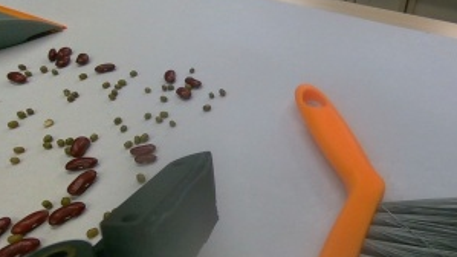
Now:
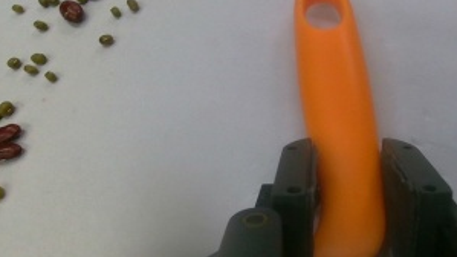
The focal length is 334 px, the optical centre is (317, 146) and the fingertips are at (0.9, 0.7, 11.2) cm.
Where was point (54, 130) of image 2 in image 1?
[175, 150]
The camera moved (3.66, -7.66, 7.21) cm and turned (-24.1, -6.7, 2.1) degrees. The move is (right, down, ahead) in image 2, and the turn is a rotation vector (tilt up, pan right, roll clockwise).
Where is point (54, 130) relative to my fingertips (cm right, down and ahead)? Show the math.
In image 1: (175, 150)
Lens distortion: small
Without the rotation = (175, 150) rotated by (24.1, 6.7, -2.1) degrees = (207, 9)
Parallax in x = 207 − 54 = 153 px
Pixels from centre = 207 − 317 = -110 px
Depth = (focal length × move right − pixels from centre × move ahead) / parallax = (334 × 3.66 − (-110) × 7.21) / 153 = (1222.44 − (-793.1)) / 153 = 2015.54 / 153 = 13.2 cm
Right of the camera ≈ -10.6 cm
Down from the camera ≈ -0.6 cm
From the fingertips = (right, down, depth) − fingertips = (-10.6, -0.6, 13.2) − (0.9, 0.7, 11.2) = (-11.5, -1.3, 2.0) cm
Between the fingers? no
